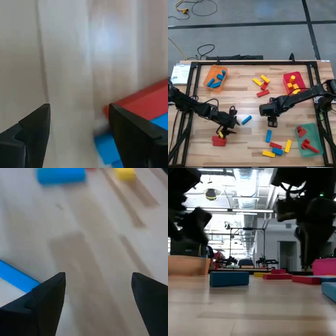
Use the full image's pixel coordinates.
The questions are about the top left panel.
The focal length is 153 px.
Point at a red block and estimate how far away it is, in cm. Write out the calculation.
Position in the image: (150, 100)
Opposite edges: (148, 87), (161, 115)
Size in the image = sqrt((161 - 148)^2 + (115 - 87)^2) = 31 px
True size ≈ 2.7 cm
Distance = focal length * true size / size in the image = 153 * 2.7 / 31 = 13.3 cm
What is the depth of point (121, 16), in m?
0.138
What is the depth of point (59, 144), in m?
0.159
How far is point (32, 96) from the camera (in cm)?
15.2
